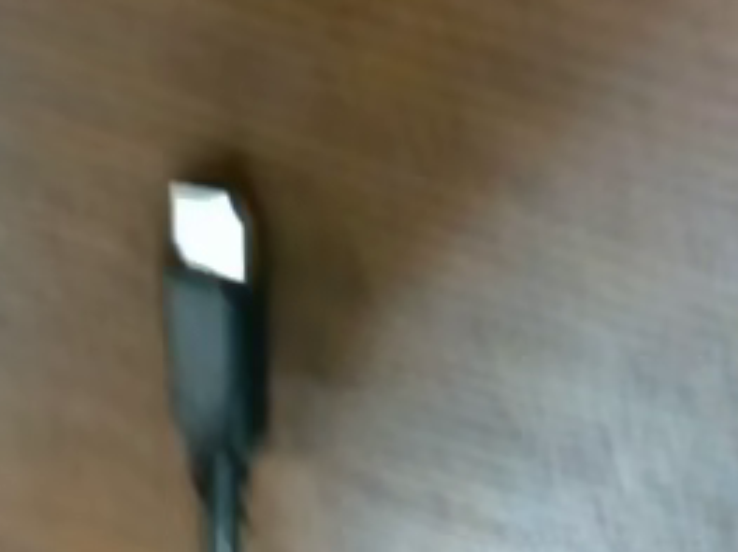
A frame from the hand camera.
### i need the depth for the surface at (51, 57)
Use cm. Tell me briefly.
The estimated depth of the surface at (51, 57) from the camera is 7.8 centimeters.

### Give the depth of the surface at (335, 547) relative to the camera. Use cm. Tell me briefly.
The distance from the camera to the surface at (335, 547) is 11.5 centimeters.

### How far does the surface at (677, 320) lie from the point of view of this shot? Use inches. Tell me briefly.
The range from the camera to the surface at (677, 320) is 3.5 inches.

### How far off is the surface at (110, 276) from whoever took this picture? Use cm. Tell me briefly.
Measured from the camera, the surface at (110, 276) is 9.2 centimeters away.

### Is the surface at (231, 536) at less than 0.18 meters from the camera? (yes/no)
Yes

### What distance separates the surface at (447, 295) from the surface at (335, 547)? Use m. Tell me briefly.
The distance separating the surface at (447, 295) and the surface at (335, 547) is roughly 0.042 meters.

